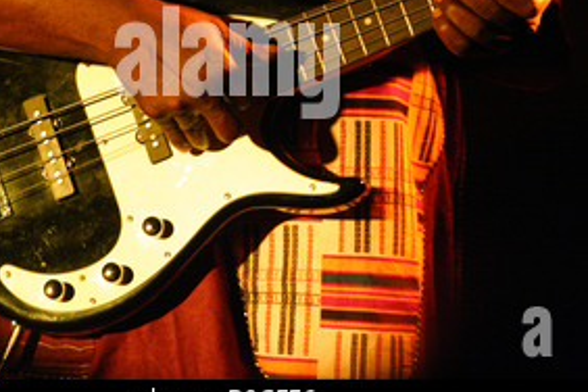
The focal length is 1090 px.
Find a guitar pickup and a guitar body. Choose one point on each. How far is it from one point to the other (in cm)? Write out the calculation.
Guitar pickup: pixel (49, 147), depth ≈ 92.4 cm
Guitar body: pixel (107, 163), depth ≈ 92.4 cm
Gap in the image plane ≈ 5.2 cm
Depth gap = 92.4 − 92.4 = 0.0 cm
Total distance = √(gap in the image plane² + depth gap²) = √(5.2² + 0.0²) = 5.2 cm
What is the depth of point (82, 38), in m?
0.89
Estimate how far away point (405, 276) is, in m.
0.91
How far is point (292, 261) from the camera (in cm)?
89.9
